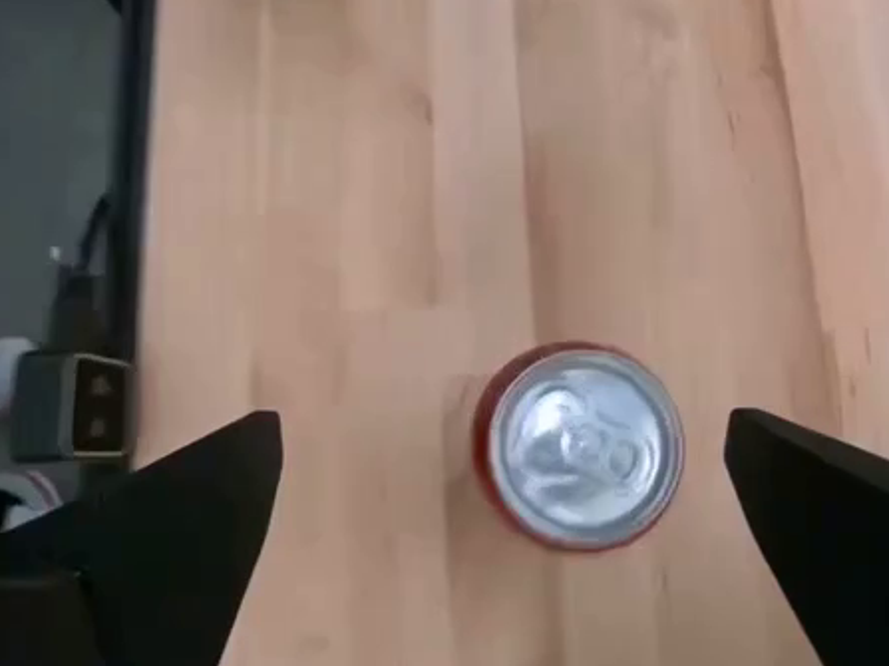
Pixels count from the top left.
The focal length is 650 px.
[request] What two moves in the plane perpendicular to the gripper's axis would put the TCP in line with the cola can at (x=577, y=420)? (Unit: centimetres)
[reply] right 2.5 cm / down 3.3 cm
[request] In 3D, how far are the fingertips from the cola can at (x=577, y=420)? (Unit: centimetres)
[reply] 7.5 cm
